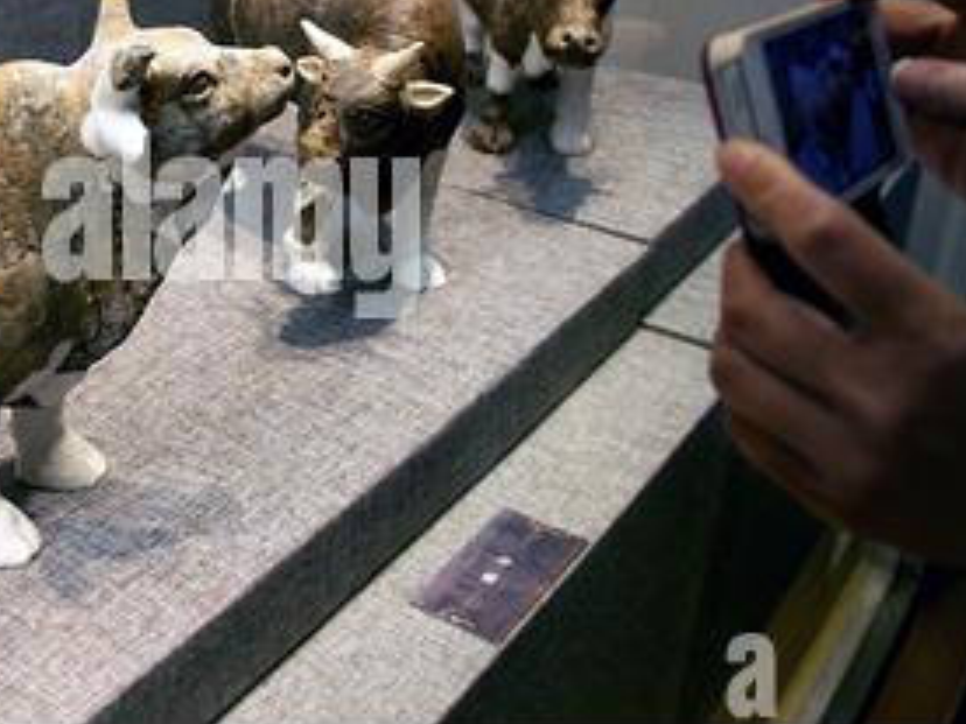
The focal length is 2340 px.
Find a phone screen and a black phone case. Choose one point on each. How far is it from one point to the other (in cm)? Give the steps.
Phone screen: at (834, 99), depth ~ 82.7 cm
Black phone case: at (775, 250), depth ~ 76.4 cm
Gap across the image ~ 6.4 cm
Depth gap = 82.7 - 76.4 = 6.3 cm
Distance = sqrt(gap across the image**2 + depth gap**2) = sqrt(6.4**2 + 6.3**2) = 9.0 cm
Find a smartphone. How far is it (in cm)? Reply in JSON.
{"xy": [813, 113], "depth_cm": 81.6}
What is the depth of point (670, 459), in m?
1.230
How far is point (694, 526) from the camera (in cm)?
126.0
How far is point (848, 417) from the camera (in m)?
0.741
